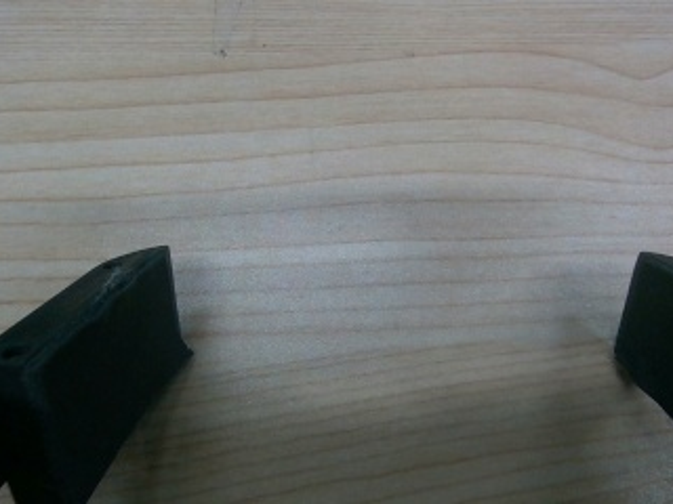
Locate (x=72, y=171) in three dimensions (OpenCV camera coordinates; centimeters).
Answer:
(-6.7, -2.1, 11.7)

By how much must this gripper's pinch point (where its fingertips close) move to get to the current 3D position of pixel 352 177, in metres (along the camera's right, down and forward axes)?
(-0.011, -0.025, 0.002)

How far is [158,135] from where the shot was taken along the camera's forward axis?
121 mm

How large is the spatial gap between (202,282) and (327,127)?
2.02 inches

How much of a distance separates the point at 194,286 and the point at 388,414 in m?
0.051

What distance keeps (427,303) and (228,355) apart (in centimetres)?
4.4

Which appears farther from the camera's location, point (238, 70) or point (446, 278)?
point (238, 70)

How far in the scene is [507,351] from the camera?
9.5 cm

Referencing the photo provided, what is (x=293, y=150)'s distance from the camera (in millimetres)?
117

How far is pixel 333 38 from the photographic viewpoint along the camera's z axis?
13.3 cm

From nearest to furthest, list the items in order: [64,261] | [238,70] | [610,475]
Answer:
[610,475] → [64,261] → [238,70]

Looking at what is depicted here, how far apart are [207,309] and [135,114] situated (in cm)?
6.0

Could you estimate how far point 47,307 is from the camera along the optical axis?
0.064 metres

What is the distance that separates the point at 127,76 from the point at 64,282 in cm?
6.1

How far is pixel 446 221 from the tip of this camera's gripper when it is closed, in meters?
0.018

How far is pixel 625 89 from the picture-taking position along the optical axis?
123 mm

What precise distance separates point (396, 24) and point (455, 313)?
0.090 meters

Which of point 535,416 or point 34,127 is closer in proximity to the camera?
point 535,416

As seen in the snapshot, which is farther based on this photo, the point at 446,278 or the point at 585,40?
the point at 585,40

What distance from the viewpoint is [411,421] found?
0.295 feet

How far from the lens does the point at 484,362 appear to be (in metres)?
0.094

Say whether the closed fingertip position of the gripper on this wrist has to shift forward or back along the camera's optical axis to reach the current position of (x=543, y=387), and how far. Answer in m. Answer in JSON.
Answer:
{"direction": "back", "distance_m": 0.020}

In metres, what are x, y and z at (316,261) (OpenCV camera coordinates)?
(-0.004, 0.002, 0.105)

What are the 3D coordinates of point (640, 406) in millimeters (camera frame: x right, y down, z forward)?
(62, 31, 90)

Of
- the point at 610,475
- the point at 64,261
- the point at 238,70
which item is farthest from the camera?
the point at 238,70

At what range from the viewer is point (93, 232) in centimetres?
11.0

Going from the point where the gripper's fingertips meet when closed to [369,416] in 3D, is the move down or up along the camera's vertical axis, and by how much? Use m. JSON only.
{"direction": "down", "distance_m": 0.027}
